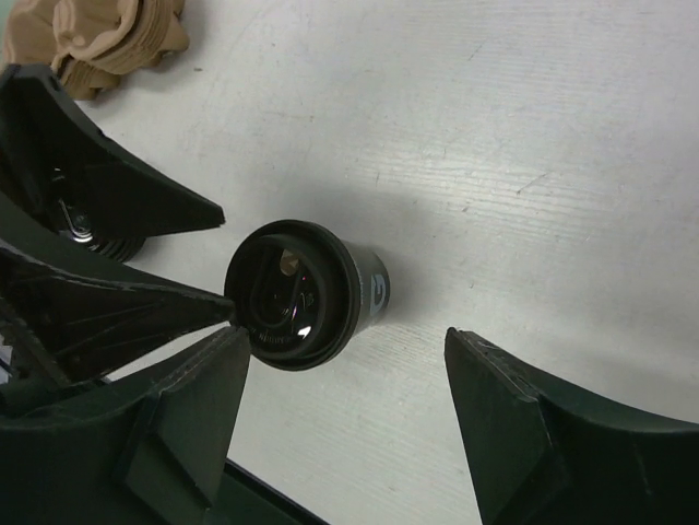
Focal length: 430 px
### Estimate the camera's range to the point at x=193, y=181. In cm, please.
Maybe 41.6 centimeters.

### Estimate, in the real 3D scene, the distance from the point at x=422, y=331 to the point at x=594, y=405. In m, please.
I get 0.233 meters.

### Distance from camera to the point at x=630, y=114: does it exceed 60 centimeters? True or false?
false

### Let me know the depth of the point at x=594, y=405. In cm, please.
Approximately 7.8 centimeters.

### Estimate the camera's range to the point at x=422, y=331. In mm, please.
Close to 310 millimeters.

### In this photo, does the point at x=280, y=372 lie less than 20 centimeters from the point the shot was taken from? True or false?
false

